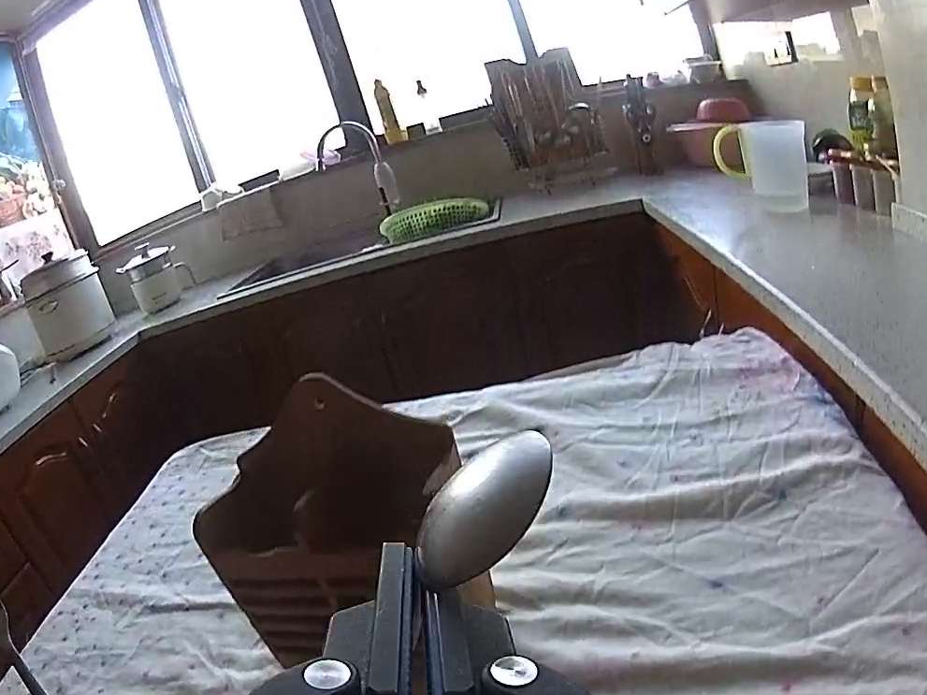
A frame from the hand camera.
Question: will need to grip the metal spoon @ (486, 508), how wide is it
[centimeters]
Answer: 1.9 centimeters

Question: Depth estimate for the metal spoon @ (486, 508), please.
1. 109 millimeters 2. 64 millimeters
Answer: 1.

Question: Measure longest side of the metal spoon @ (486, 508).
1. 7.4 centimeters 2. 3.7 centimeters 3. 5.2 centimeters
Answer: 2.

